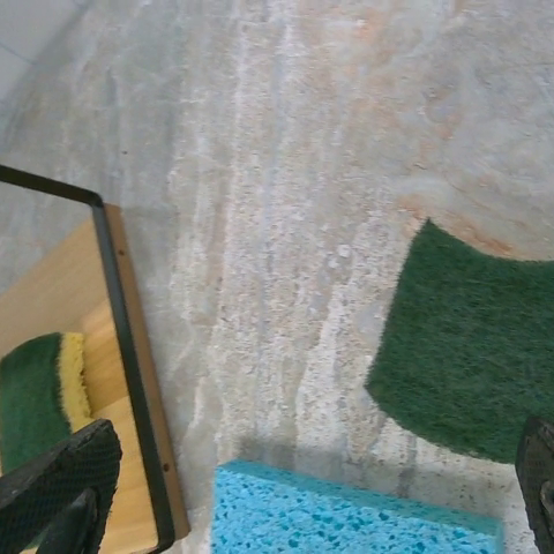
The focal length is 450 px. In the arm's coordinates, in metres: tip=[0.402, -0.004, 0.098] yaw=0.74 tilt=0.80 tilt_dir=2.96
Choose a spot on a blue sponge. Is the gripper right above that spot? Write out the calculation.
Blue sponge: pixel (270, 510)
Where the gripper would land: (423, 408)
Offset right in the image ≈ -0.069 m
Offset up in the image ≈ -0.047 m
Image right, in the arm's axes = (cos(yaw), sin(yaw)) = (cos(0.74), sin(0.74)) = (0.738, 0.674)
Image up, in the arm's axes = (-sin(yaw), cos(yaw)) = (-0.674, 0.738)
Move = offset right · image right + offset up · image up = -0.069 · (0.738, 0.674) + (-0.047) · (-0.674, 0.738) = (-0.019, -0.081) m
New position = tip + move = (0.402, -0.004) + (-0.019, -0.081) = (0.383, -0.085) m
Distance to move = √((-0.019)² + (-0.081)²) = 0.083 m
Lined up (within 0.02 m)? 0.083 ≥ 0.02, so no
